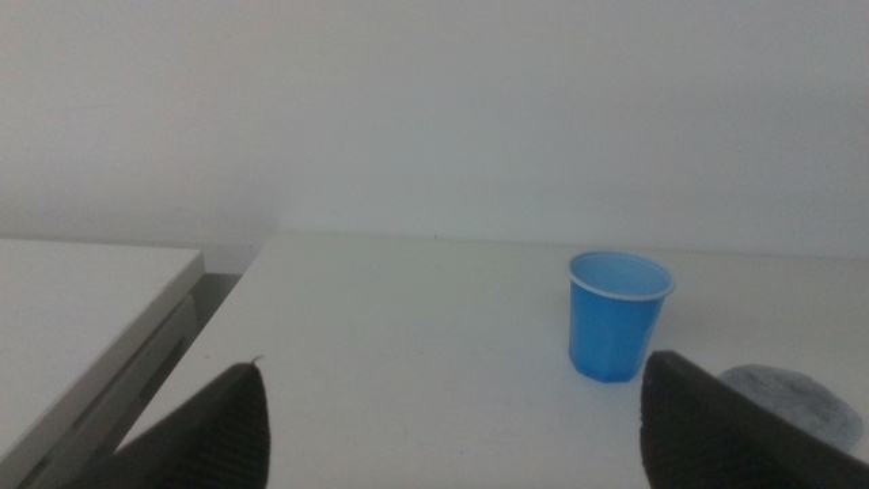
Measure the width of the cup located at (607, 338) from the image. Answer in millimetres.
around 55 millimetres
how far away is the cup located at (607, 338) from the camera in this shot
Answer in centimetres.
around 41.2 centimetres
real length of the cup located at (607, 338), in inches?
around 3.6 inches
